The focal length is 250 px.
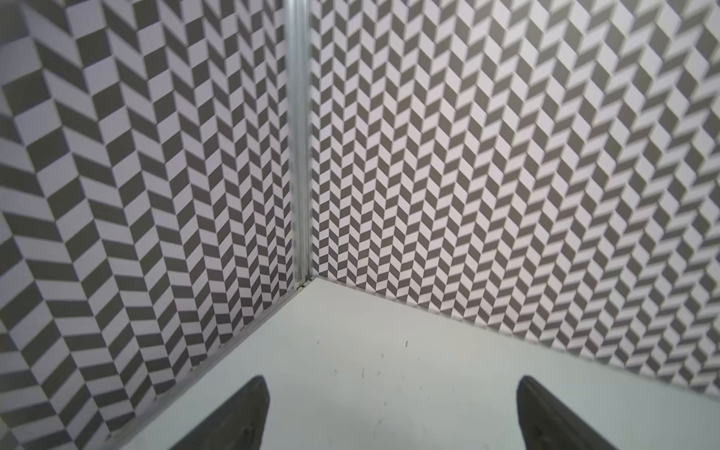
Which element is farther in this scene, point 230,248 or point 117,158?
point 230,248

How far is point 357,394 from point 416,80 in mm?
460

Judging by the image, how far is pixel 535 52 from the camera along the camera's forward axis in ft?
1.195

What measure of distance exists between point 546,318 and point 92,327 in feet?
2.128

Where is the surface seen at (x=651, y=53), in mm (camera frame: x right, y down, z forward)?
(341, -240, 328)

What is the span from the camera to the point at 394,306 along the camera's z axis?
51.0 cm

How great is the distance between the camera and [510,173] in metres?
0.426

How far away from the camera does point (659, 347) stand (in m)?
0.432

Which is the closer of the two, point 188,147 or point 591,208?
point 188,147

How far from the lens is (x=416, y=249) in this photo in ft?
1.714

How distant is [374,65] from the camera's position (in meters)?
0.428

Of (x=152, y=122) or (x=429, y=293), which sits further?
(x=429, y=293)

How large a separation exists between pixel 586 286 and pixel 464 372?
0.263m

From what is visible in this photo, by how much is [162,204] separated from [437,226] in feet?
1.366

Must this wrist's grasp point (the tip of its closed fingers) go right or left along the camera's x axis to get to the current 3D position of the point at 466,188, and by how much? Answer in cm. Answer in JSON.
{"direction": "right", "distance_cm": 14.2}

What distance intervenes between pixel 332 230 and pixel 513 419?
0.444m

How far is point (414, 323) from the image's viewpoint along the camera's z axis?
18.67 inches

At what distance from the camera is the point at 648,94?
1.120ft

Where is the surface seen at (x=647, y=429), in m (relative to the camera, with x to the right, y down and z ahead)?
(0.355, 0.234, 0.342)

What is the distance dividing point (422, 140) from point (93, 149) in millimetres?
409

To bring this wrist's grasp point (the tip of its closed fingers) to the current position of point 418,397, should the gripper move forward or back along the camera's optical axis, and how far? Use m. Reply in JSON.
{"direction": "forward", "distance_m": 0.249}

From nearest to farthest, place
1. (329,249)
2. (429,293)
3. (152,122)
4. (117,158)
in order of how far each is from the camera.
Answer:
(117,158), (152,122), (429,293), (329,249)

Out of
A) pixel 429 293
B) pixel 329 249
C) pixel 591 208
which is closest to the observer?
pixel 591 208

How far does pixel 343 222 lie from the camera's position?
0.551 metres

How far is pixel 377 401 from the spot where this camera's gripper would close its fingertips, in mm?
274

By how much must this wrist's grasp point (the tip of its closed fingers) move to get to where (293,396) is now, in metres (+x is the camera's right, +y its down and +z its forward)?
(-0.122, 0.128, 0.226)

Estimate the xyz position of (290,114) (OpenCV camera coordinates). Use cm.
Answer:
(-18.1, -22.8, 46.2)
